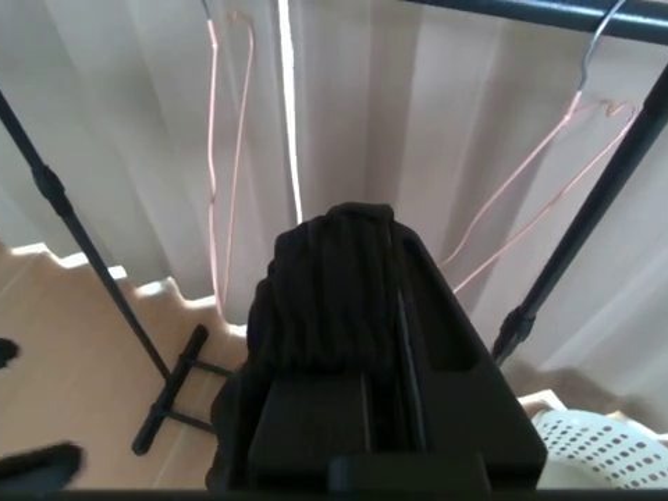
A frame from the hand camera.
Operator: Tell me how far into the scene point (x=523, y=370) sits, measured from the camera. [meters]
Robot: 1.205
Operator: Point (x=535, y=370) is how far from point (x=177, y=450) (meters)?
Robot: 1.000
Operator: Is point (x=57, y=251) less than 2.4 m away from where the picture was taken? Return a boolean.
Robot: true
Operator: If I'm looking through this camera, how far away is point (x=535, y=370) (meters)?
Robot: 1.183
